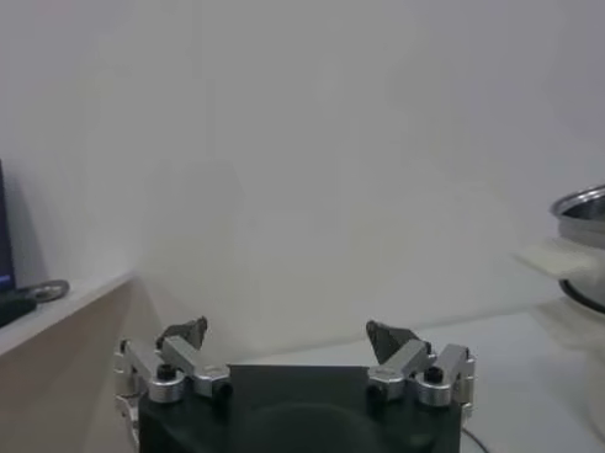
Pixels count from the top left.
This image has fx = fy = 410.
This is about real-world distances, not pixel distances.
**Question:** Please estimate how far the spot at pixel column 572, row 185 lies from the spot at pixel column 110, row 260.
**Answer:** approx. 81.9 cm

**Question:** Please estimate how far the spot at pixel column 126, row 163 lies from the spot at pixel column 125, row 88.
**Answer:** approx. 13.5 cm

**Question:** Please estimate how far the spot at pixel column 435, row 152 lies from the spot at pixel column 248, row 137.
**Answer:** approx. 31.7 cm

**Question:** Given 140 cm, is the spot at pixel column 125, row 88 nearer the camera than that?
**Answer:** yes

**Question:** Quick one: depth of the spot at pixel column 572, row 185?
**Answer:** approx. 68.0 cm

